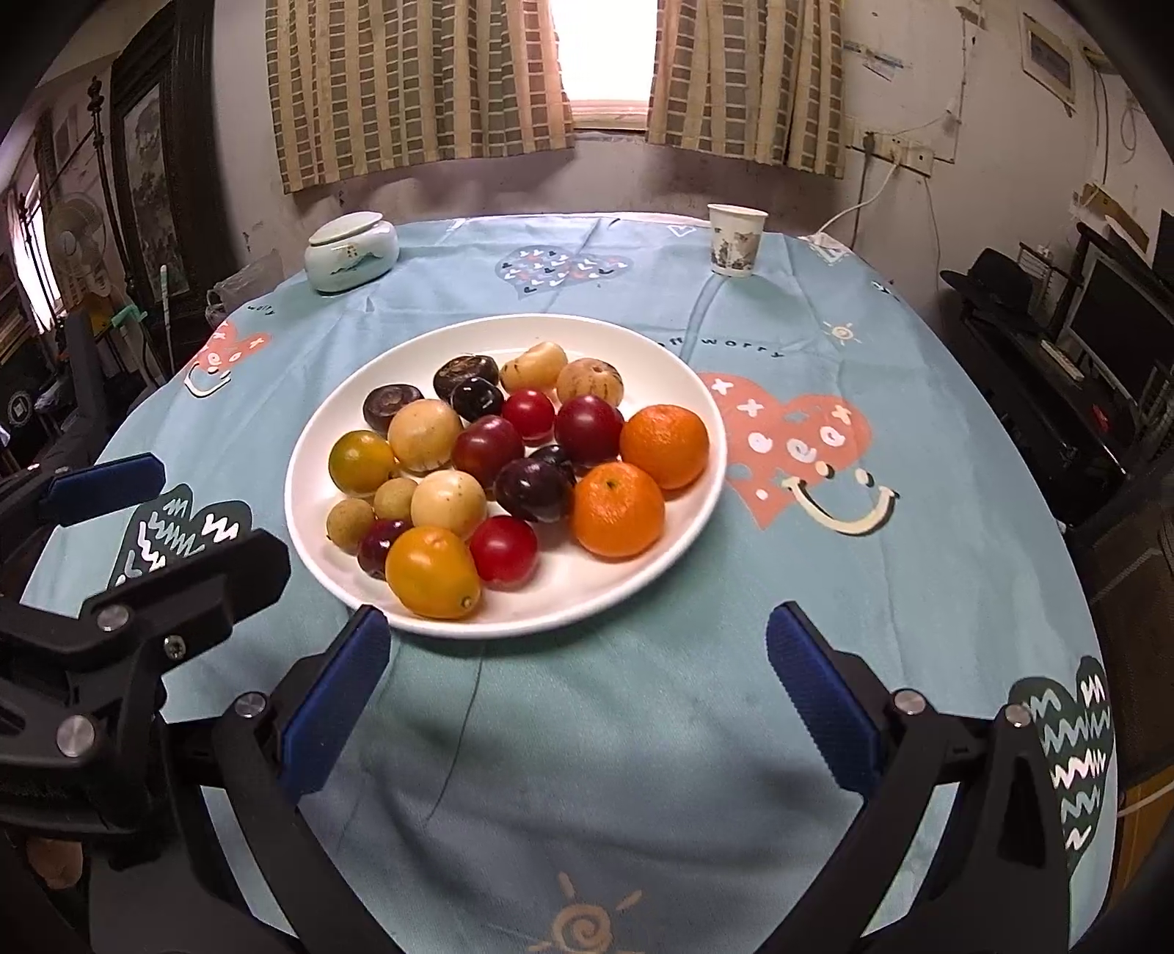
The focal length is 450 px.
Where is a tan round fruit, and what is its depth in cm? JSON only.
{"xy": [450, 498], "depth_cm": 20.4}
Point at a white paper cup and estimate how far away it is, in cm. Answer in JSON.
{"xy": [735, 236], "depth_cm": 44.1}
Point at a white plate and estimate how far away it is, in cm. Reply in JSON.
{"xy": [572, 584], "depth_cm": 20.5}
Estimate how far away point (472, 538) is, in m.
0.201
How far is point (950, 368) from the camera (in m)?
0.330
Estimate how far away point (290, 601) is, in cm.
20.2
